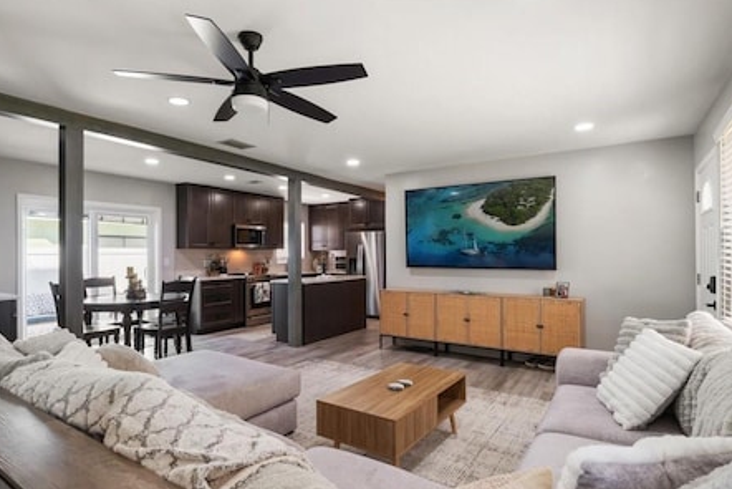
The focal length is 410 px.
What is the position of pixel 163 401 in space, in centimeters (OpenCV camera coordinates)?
(-54, 42, 105)

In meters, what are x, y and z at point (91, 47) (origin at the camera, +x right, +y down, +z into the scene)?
(-1.58, -1.13, 2.37)

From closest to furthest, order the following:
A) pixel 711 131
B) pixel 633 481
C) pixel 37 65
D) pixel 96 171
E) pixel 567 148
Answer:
pixel 633 481
pixel 37 65
pixel 711 131
pixel 567 148
pixel 96 171

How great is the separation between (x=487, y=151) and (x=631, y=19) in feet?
8.65

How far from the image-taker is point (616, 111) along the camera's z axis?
11.6 feet

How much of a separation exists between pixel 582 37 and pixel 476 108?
113 centimetres

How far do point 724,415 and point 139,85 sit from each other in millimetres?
3516

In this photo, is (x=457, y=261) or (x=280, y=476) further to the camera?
(x=457, y=261)

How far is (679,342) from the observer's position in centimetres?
224

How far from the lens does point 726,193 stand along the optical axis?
110 inches

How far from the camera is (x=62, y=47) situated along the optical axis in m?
2.36

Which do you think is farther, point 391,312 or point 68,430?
point 391,312

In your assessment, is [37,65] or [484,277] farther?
[484,277]

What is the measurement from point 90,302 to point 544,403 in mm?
4476

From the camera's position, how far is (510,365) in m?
4.70

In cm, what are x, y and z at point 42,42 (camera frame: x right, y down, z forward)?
(-182, -112, 230)

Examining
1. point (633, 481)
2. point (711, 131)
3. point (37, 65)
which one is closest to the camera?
point (633, 481)

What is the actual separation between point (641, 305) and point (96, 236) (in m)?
6.94

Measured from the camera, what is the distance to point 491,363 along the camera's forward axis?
4.78 meters

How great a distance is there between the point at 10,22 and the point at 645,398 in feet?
11.8

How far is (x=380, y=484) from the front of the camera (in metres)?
1.44

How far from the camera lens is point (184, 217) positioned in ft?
21.9

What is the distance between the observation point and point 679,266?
4253 millimetres
